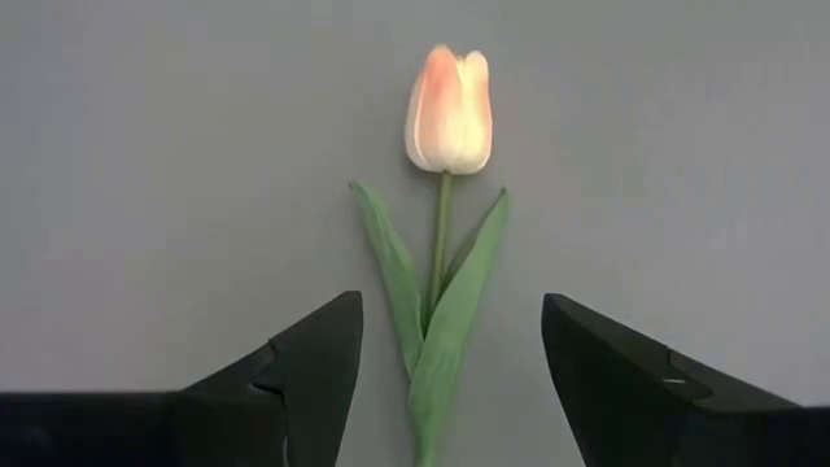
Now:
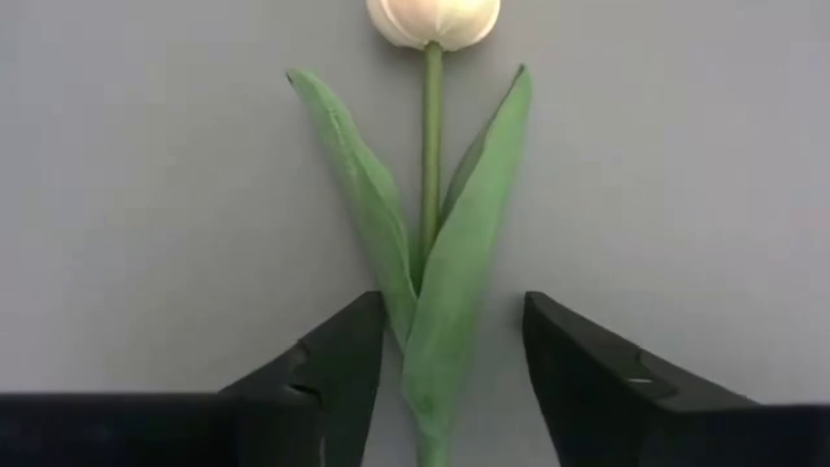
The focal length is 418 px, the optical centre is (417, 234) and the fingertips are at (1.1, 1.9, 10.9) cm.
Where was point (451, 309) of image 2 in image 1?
[447, 349]
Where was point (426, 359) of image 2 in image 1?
[427, 384]
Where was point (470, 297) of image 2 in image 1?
[461, 339]
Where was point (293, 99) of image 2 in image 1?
[345, 197]
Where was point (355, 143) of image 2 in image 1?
[390, 232]
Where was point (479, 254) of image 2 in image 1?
[468, 311]
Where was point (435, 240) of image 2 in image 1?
[438, 301]
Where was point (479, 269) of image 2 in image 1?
[468, 320]
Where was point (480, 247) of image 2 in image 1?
[469, 306]
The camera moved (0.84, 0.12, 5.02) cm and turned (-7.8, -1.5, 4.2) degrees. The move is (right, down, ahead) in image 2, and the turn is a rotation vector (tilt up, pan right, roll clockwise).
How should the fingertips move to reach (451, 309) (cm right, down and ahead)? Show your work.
Match in image 1: (447, 349)
Lens distortion: small
Without the rotation = (447, 349) rotated by (7.8, 1.5, -4.2) degrees = (463, 287)
Parallax in y = 287 - 309 = -22 px
Pixels from centre = 287 - 234 = 53 px
Depth = (focal length · move down - pixels from centre · move ahead) / parallax = (418 · 0.12 - 53 · 5.02) / (-22) = (50.16 - 266.06) / (-22) = -215.9 / (-22) = 9.8 cm
Right of the camera = (x - centre x) · depth / focal length = (451 - 417) · 9.8 / 418 = 0.8 cm
Down from the camera = (y - centre y) · depth / focal length = (309 - 234) · 9.8 / 418 = 1.8 cm
From the fingertips = (right, down, depth) - fingertips = (0.8, 1.8, 9.8) - (1.1, 1.9, 10.9) = (-0.3, -0.1, -1.1) cm
Would closing now pinch that exact spot? yes
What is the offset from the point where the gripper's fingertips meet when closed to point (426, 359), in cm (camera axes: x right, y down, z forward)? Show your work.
Match in image 1: (427, 384)
Lens distortion: small
Without the rotation = (427, 384) rotated by (7.8, 1.5, -4.2) degrees = (446, 321)
Parallax in y = 321 - 359 = -38 px
Pixels from centre = 321 - 234 = 87 px
Depth = (focal length · move down - pixels from centre · move ahead) / parallax = (418 · 0.12 - 87 · 5.02) / (-38) = (50.16 - 436.74) / (-38) = -386.58 / (-38) = 10.2 cm
Right of the camera = (x - centre x) · depth / focal length = (426 - 417) · 10.2 / 418 = 0.2 cm
Down from the camera = (y - centre y) · depth / focal length = (359 - 234) · 10.2 / 418 = 3.1 cm
From the fingertips = (right, down, depth) - fingertips = (0.2, 3.1, 10.2) - (1.1, 1.9, 10.9) = (-0.9, 1.2, -0.7) cm
Would closing now pinch that exact spot? yes
